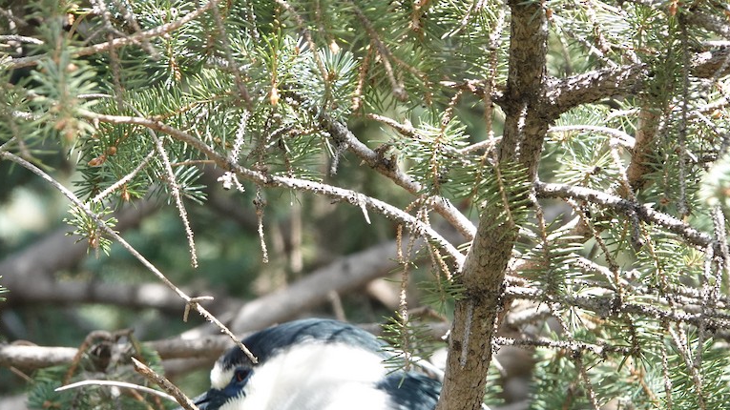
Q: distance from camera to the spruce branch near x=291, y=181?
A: 121.5 cm
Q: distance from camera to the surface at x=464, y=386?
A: 120.3 cm
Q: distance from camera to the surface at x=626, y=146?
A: 129.8 cm
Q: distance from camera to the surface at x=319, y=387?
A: 173.1 cm
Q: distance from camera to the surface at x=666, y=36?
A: 118.6 cm
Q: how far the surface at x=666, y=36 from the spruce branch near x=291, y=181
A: 28.8 cm
